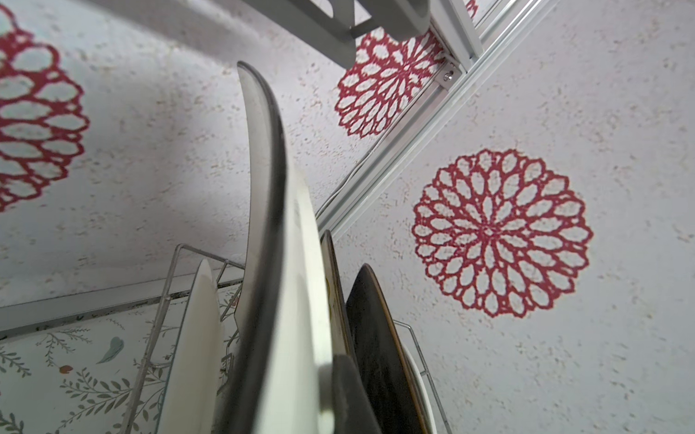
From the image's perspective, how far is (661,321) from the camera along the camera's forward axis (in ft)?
1.196

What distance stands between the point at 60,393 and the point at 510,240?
501 millimetres

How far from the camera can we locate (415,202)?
1.631 feet

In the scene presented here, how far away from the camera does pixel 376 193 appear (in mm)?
522

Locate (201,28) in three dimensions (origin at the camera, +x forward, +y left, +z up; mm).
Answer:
(206, 105, 127)

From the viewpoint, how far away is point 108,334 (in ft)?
0.967

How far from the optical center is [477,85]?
0.441 m

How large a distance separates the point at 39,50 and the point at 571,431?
0.601 m

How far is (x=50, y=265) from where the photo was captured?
0.277 metres

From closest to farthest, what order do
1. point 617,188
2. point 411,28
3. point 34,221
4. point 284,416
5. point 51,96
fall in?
1. point 284,416
2. point 411,28
3. point 51,96
4. point 34,221
5. point 617,188

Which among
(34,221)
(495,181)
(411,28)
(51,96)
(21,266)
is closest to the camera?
(411,28)

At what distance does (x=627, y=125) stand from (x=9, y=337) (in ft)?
2.099

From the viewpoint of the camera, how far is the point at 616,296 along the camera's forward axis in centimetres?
38.2

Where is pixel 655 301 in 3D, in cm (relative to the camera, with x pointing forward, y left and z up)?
(36.6, -31.8, -8.1)

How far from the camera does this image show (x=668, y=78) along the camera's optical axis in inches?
13.84

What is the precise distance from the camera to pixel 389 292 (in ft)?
1.717

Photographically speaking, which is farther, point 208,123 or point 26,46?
point 208,123

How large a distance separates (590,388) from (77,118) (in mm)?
564

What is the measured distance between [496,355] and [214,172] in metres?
0.421

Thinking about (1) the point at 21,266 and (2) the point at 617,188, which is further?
(2) the point at 617,188

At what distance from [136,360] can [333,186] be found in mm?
340

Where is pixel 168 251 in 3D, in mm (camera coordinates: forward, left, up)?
(374, 227, -40)
